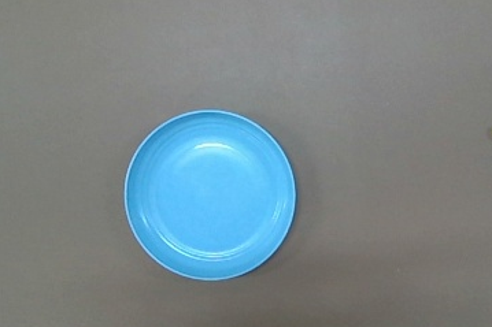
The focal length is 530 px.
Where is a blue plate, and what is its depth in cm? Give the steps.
Location: (210, 179)
Endpoints: (125, 194), (295, 194)
Apparent span = 295 - 125 = 170 px
True span ≈ 19.7 cm
Distance from the camera = focal length · true span / apparent span = 530 · 19.7 / 170 = 61.4 cm
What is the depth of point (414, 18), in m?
0.624
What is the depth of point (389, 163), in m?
0.632
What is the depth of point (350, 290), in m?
0.639
